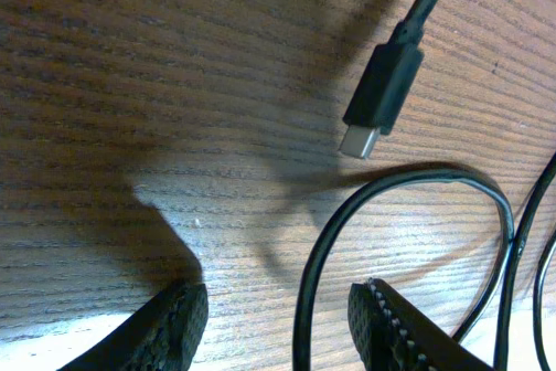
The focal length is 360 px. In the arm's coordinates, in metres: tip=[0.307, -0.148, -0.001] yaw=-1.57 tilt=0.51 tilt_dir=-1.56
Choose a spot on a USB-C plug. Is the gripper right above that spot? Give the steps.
USB-C plug: at (380, 89)
Where the gripper would land: (252, 270)
Gap right in the image ≈ 0.025 m
Gap up in the image ≈ 0.054 m
Image right, in the arm's axes = (cos(yaw), sin(yaw)) = (cos(-1.57), sin(-1.57)) = (0.001, -1.000)
Image up, in the arm's axes = (-sin(yaw), cos(yaw)) = (1.000, 0.001)
Move = gap right × image right + gap up × image up = 0.025 × (0.001, -1.000) + 0.054 × (1.000, 0.001) = (0.054, -0.025) m
New position = tip + move = (0.307, -0.148) + (0.054, -0.025) = (0.361, -0.173) m
Length of the move = √(0.054² + (-0.025)²) = 0.060 m
Lined up (within 0.02 m)? 0.060 ≥ 0.02, so no
